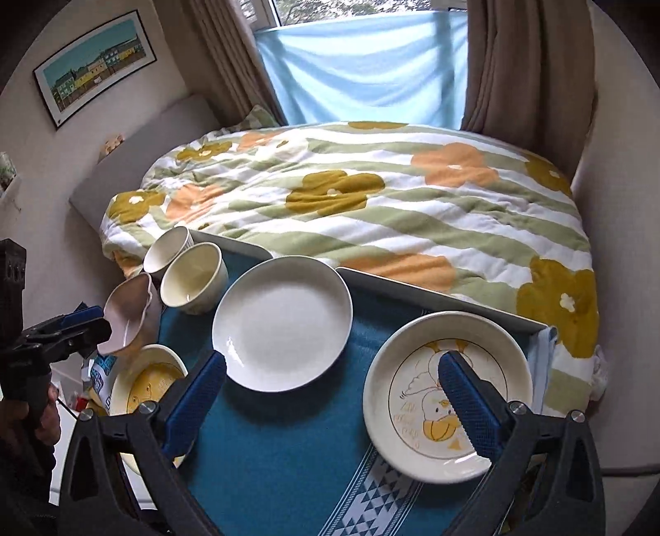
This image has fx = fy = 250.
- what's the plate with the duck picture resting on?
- it's resting on a blue cloth with a patterned white stripe.
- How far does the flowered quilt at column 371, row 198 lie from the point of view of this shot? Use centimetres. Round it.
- 68cm
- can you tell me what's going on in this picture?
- a two-jawed gripper is held over some plates, cups and bowls on a blue cloth, with a floral-covered bed, a window and a framed picture behind.
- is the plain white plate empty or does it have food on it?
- the plain white plate is empty.
